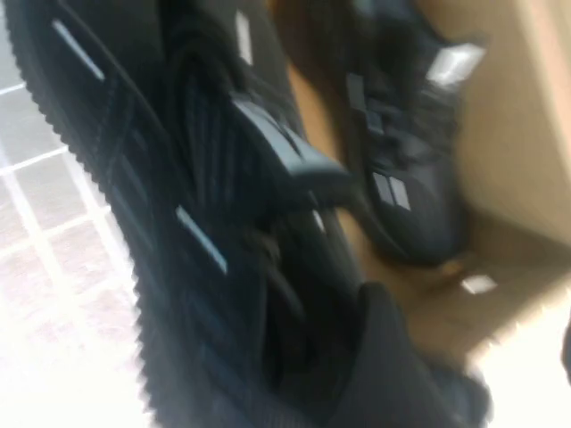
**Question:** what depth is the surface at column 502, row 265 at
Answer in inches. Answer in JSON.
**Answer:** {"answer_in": 18.6}

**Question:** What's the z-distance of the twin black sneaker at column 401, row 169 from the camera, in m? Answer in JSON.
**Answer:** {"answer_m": 0.406}

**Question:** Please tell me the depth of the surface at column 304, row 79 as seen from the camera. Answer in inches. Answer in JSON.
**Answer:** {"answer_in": 17.1}

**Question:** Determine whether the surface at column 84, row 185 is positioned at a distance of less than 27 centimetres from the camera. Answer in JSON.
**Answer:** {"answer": false}

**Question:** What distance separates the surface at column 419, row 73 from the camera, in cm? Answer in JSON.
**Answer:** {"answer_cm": 37.2}

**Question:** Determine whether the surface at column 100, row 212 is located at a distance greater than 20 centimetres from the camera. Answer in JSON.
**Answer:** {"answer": true}

